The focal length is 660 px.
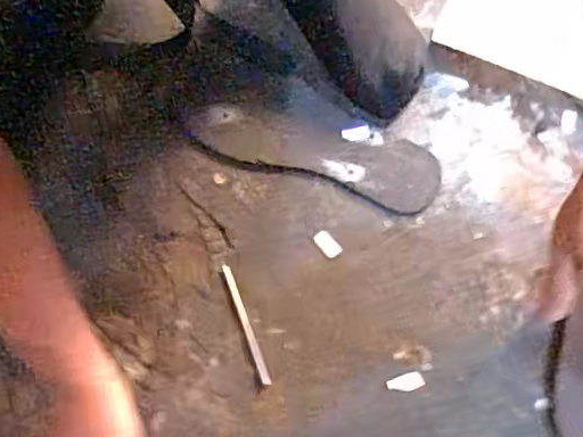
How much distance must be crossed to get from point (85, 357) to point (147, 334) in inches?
3.63

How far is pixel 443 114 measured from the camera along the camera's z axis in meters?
0.633

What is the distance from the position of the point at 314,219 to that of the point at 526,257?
0.189 meters

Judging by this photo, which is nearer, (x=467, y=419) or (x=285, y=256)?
(x=467, y=419)

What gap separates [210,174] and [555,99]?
0.339 meters

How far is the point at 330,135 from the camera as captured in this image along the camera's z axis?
1.993ft

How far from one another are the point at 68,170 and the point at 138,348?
16.0 centimetres

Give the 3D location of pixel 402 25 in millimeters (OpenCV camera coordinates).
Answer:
(105, -183, 621)

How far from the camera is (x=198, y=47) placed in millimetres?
610

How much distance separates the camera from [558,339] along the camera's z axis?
1.761ft

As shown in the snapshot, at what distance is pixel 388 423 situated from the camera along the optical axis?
514 mm

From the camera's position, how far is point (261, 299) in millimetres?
554

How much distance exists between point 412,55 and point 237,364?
1.066 feet

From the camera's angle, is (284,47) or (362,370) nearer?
(362,370)

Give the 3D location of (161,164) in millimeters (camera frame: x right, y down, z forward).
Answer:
(-116, -48, 589)

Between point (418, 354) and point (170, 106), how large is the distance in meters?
0.311

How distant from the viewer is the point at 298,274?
22.21 inches

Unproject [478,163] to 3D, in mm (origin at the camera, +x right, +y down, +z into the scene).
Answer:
(175, -51, 609)

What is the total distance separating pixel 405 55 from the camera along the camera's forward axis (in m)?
0.612

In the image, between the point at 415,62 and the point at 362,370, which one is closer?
the point at 362,370

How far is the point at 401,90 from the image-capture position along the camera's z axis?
60.8 cm
